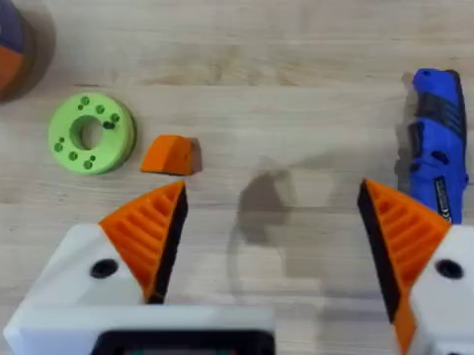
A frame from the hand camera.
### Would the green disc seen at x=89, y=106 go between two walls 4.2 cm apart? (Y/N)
N

